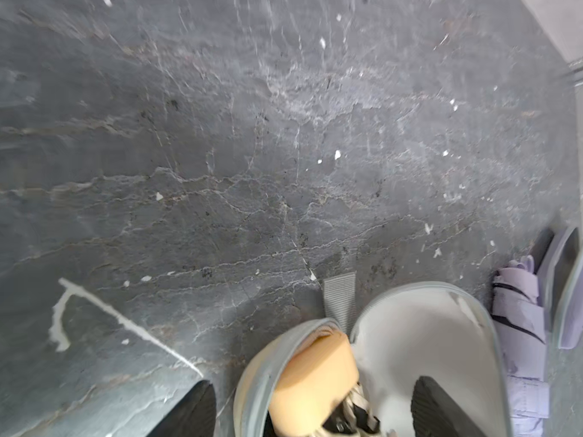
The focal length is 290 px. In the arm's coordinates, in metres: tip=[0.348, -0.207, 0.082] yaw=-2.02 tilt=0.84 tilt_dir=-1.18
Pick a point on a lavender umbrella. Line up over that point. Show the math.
Lavender umbrella: at (521, 345)
Spot straight below the gripper: (263, 369)
Error right in the picture: about 0.281 m
Error up in the picture: about -0.028 m, ignoring height (the point only appears above the landing spot because of the viewpoint)
Picture right, in the arm's axes = (cos(yaw), sin(yaw)) = (cos(-2.02), sin(-2.02)) = (-0.434, -0.901)
Picture up, in the arm's axes = (-sin(yaw), cos(yaw)) = (0.901, -0.434)
Move = error right * picture right + error up * picture up = 0.281 * (-0.434, -0.901) + (-0.028) * (0.901, -0.434) = (-0.147, -0.241) m
Goal = tip + move = (0.348, -0.207) + (-0.147, -0.241) = (0.201, -0.448) m
Distance to move = sqrt((-0.147)^2 + (-0.241)^2) = 0.282 m
Lined up already (within 0.02 m)? 0.282 >= 0.02, so no
